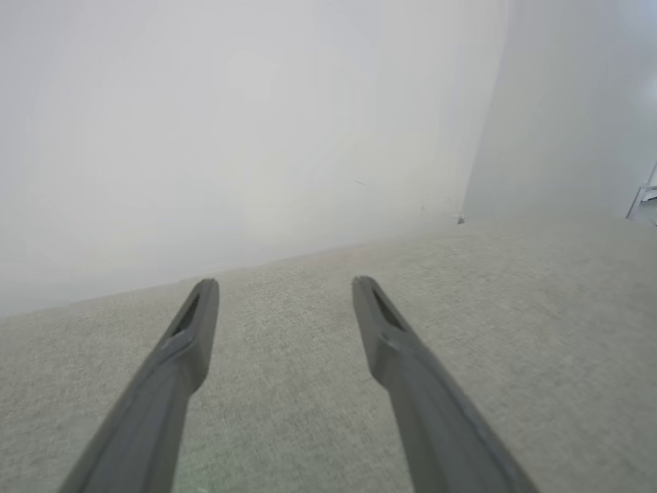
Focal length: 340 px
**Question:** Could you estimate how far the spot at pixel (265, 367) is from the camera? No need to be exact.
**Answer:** Around 19 centimetres.

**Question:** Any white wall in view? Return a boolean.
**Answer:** True

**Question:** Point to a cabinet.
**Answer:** I can't answer that: there isn't a cabinet in the photo.

